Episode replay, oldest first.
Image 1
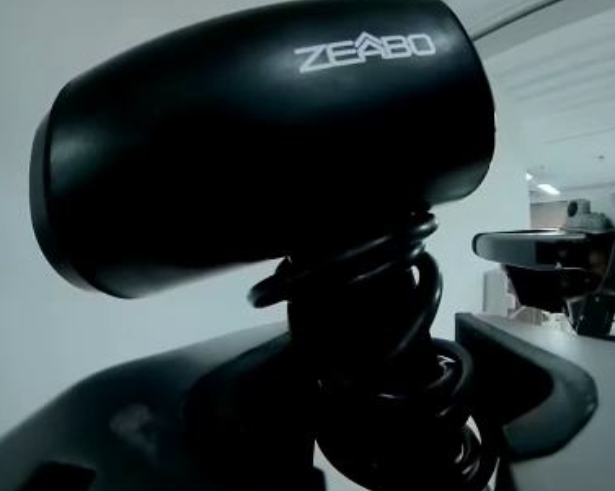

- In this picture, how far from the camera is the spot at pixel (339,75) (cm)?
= 5.9
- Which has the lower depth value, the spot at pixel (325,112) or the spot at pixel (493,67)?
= spot at pixel (325,112)
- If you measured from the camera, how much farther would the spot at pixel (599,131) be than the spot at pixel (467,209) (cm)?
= 21.8
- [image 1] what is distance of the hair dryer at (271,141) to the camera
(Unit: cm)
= 6.6
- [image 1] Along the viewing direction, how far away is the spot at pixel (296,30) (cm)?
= 5.8
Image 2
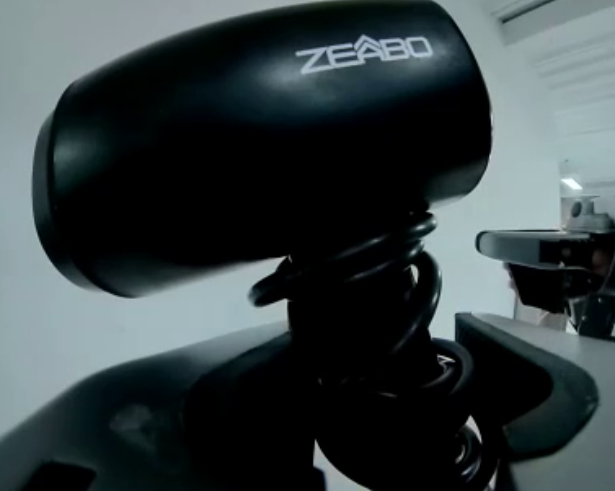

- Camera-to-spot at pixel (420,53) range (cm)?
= 5.7
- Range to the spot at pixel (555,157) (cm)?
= 122.8
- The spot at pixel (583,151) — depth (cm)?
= 181.7
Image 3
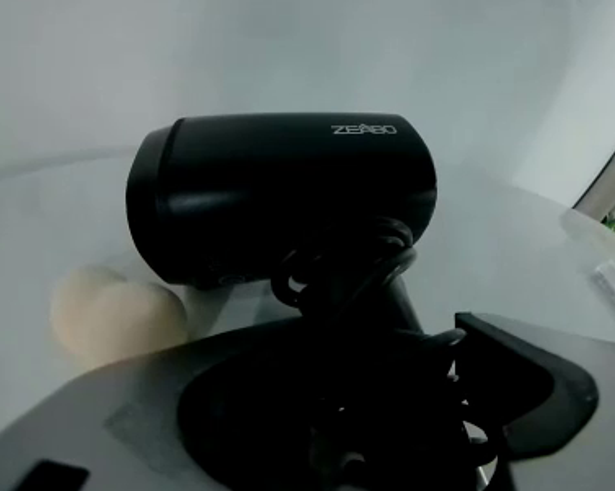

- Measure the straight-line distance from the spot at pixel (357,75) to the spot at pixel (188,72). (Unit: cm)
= 15.4
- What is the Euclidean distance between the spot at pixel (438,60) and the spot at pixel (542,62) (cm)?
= 20.2
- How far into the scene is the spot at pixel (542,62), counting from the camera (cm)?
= 18.2
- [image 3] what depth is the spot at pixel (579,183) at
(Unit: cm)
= 53.0
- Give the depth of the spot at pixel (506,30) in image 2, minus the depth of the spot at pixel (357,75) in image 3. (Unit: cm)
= 62.8
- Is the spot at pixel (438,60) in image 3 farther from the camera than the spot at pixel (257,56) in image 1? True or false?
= True
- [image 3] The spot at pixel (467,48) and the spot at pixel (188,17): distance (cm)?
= 27.9
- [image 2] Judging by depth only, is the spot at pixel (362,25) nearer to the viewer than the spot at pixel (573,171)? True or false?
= True
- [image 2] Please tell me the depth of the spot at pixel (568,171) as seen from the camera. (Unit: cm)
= 257.3
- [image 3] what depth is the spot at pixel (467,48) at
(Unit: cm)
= 17.7
